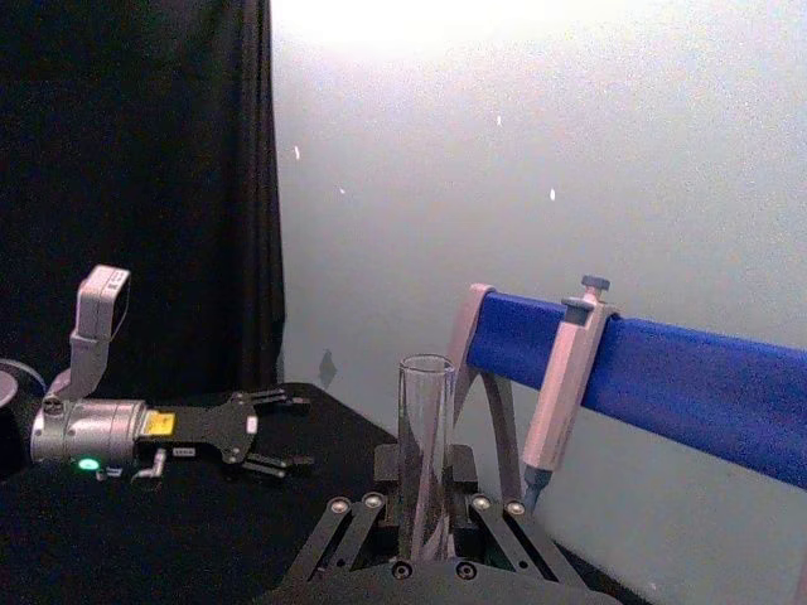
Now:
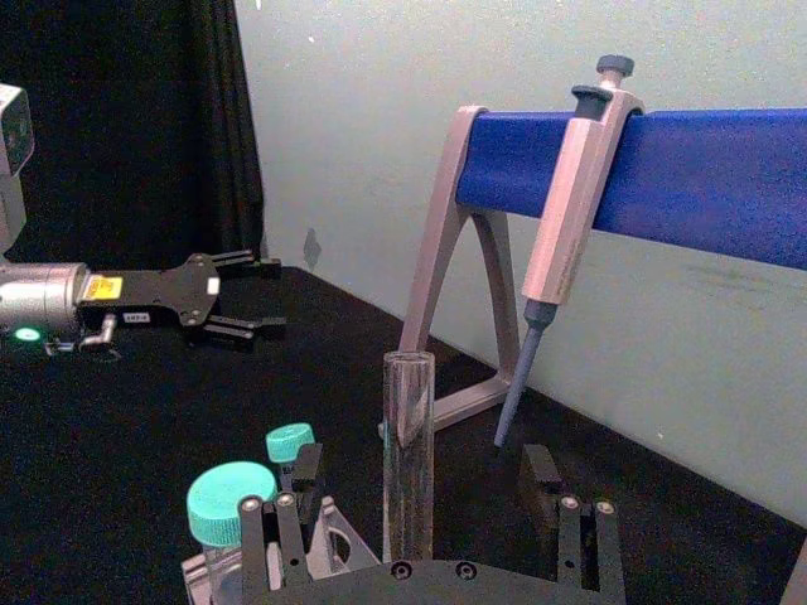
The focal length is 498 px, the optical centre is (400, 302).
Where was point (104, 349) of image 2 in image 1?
[153, 482]
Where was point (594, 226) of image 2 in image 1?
[582, 404]
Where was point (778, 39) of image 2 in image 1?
[723, 259]
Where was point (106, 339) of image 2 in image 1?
[157, 473]
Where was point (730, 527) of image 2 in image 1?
out of view
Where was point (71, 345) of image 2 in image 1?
[118, 472]
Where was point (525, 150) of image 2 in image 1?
[526, 331]
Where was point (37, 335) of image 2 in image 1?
[96, 465]
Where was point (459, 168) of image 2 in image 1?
[471, 334]
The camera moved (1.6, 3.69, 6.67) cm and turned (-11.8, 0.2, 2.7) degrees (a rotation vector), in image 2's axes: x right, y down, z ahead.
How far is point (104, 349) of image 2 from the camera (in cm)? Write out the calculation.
In image 1: (153, 482)
Lens distortion: small
Without the rotation = (153, 482) rotated by (11.8, -0.2, -2.7) degrees = (170, 384)
Disparity in x = 170 - 104 = 66 px
Pixels from centre = 170 - 400 = -230 px
Depth = (focal length * move right - pixels from centre * move ahead) / disparity = (498 * 1.6 - (-230) * 6.67) / 66 = (796.8 - (-1534.1)) / 66 = 2330.9 / 66 = 35.3 cm
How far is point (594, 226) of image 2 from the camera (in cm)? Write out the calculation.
In image 1: (582, 404)
Lens distortion: small
Without the rotation = (582, 404) rotated by (11.8, -0.2, -2.7) degrees = (579, 292)
Disparity in y = 292 - 226 = 66 px
Pixels from centre = 292 - 302 = -10 px
Depth = (focal length * move down - pixels from centre * move ahead) / disparity = (498 * 3.69 - (-10) * 6.67) / 66 = (1837.62 - (-66.7)) / 66 = 1904.32 / 66 = 28.9 cm
